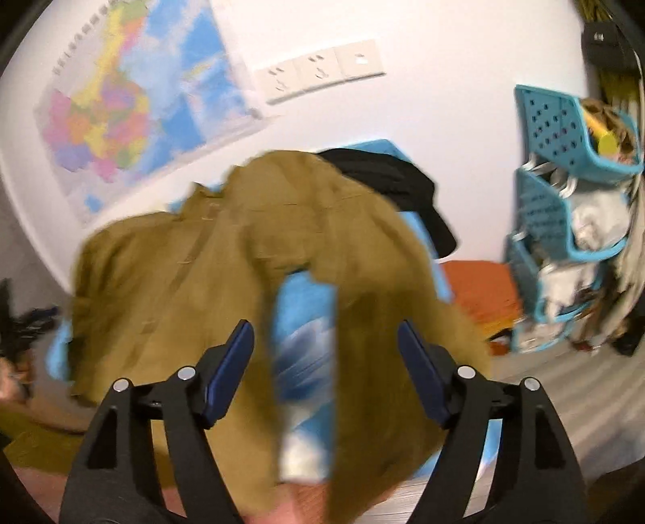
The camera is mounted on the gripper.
> From the camera, how far is pixel (172, 142)?
0.462 metres
> What is the distance between the camera and pixel (329, 386)?
0.169 metres
> What is the depth value of pixel (121, 202)?
0.561 metres
> Tell me the distance between the camera and pixel (326, 417).
0.153 metres
> In this picture, how far from the camera is pixel (174, 101)?
0.412 metres
> Distance of pixel (412, 81) from the lens?
0.365 metres
> Give me the range from the camera to pixel (508, 213).
0.507 metres
